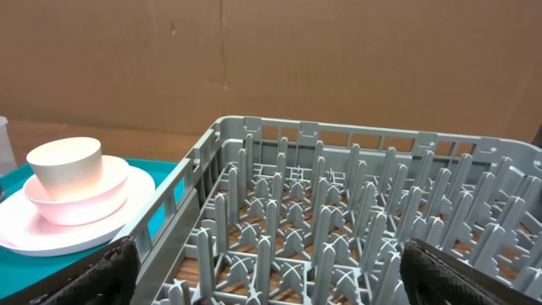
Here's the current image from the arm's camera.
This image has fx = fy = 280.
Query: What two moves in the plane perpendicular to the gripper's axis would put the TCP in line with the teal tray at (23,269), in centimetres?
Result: left by 26.2cm; down by 16.5cm
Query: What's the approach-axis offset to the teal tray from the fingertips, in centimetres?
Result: 13.8cm
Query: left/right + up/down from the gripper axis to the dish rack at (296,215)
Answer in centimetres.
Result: right by 3.6cm; down by 15.7cm
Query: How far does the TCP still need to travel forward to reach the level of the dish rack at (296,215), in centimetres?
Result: 22.4cm
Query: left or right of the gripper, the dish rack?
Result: right
